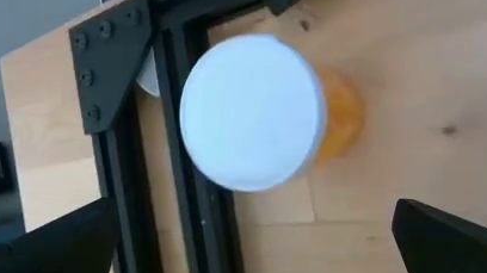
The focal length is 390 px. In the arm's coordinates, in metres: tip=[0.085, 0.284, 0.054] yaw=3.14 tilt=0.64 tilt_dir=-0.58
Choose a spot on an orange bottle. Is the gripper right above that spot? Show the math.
Orange bottle: pixel (259, 116)
Going straight down, the gripper lands at: (328, 195)
Error right in the picture ≈ 0.000 m
Error up in the picture ≈ 0.030 m
Picture right, in the arm's axes = (cos(yaw), sin(yaw)) = (cos(3.14), sin(3.14)) = (-1.000, 0.002)
Picture up, in the arm's axes = (-sin(yaw), cos(yaw)) = (-0.002, -1.000)
Move = error right * picture right + error up * picture up = 0.000 * (-1.000, 0.002) + 0.030 * (-0.002, -1.000) = (0.000, -0.030) m
Goal = tip + move = (0.085, 0.284) + (0.000, -0.030) = (0.085, 0.254) m
Distance to move = sqrt(0.000^2 + (-0.030)^2) = 0.030 m
Lined up (within 0.02 m)? 0.030 >= 0.02, so no
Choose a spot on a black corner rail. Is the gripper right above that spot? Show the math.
Black corner rail: pixel (184, 209)
Going straight down, the gripper lands at: (328, 195)
Error right in the picture ≈ -0.065 m
Error up in the picture ≈ -0.008 m
Picture right, in the arm's axes = (cos(yaw), sin(yaw)) = (cos(3.14), sin(3.14)) = (-1.000, 0.002)
Picture up, in the arm's axes = (-sin(yaw), cos(yaw)) = (-0.002, -1.000)
Move = error right * picture right + error up * picture up = -0.065 * (-1.000, 0.002) + (-0.008) * (-0.002, -1.000) = (0.065, 0.008) m
Goal = tip + move = (0.085, 0.284) + (0.065, 0.008) = (0.150, 0.292) m
Distance to move = sqrt(0.065^2 + 0.008^2) = 0.065 m
Lined up (within 0.02 m)? 0.065 >= 0.02, so no
